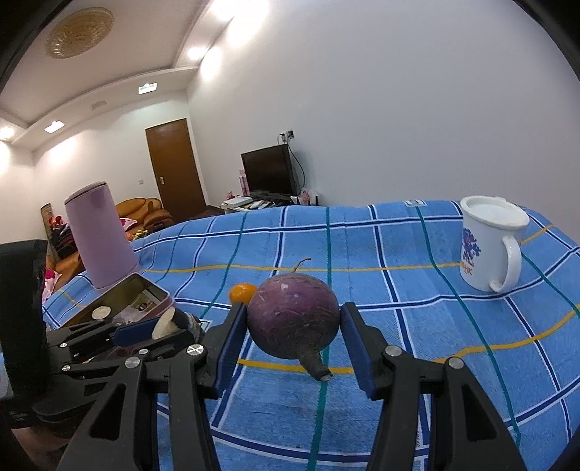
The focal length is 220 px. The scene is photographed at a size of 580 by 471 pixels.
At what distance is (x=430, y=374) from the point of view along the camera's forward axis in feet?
0.20

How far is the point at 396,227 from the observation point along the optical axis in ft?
1.02

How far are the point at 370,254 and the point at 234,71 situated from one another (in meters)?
2.75

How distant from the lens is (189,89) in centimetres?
317.1

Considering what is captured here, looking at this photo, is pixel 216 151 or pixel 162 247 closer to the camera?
pixel 162 247

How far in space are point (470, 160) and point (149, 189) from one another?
15.091ft

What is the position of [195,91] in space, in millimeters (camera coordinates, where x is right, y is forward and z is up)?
(-1703, 2923, 2788)

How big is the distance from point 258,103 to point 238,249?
210.5cm

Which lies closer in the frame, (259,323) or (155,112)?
(259,323)

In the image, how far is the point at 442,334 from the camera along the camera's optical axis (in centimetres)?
16.2

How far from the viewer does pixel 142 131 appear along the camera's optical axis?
122.55 inches

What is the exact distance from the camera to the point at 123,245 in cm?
39.5

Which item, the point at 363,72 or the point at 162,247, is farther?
the point at 363,72

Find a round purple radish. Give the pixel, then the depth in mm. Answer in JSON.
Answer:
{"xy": [294, 319], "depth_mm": 100}

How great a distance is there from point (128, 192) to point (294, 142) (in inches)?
136.64

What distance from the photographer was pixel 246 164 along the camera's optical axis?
218.3 cm

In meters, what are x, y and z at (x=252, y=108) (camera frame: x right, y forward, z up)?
(-0.423, 1.970, 1.476)

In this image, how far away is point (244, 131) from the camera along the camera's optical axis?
2.25m
